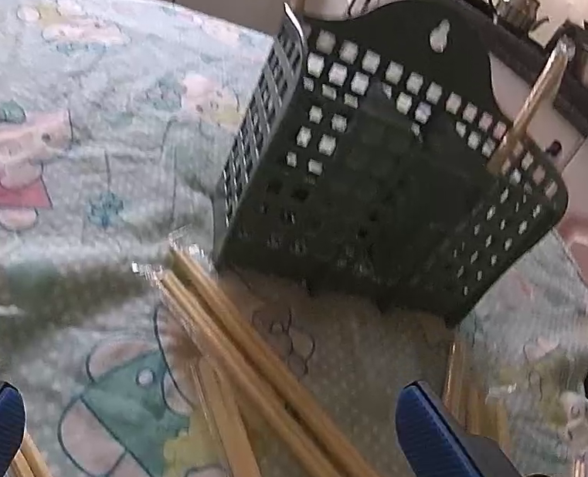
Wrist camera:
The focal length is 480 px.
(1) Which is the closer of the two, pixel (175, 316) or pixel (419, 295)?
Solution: Pixel (175, 316).
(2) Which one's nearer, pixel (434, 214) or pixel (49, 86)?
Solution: Pixel (434, 214).
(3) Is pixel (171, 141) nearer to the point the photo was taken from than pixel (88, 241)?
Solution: No.
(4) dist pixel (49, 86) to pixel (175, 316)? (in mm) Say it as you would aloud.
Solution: Two hundred seven millimetres.
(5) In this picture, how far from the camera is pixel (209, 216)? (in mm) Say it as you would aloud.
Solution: Two hundred sixty-nine millimetres.
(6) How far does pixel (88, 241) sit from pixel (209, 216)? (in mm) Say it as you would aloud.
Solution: Seventy-eight millimetres.
